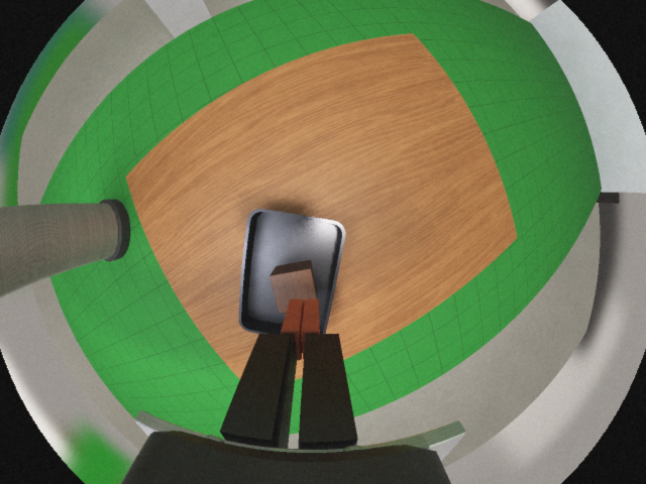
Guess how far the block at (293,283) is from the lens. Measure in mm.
185 millimetres

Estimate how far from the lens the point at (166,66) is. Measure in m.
0.177 metres

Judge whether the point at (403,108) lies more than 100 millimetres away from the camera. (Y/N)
Y

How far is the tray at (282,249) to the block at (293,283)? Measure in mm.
47 millimetres

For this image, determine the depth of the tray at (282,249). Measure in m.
0.219 metres

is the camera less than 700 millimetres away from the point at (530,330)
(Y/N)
N

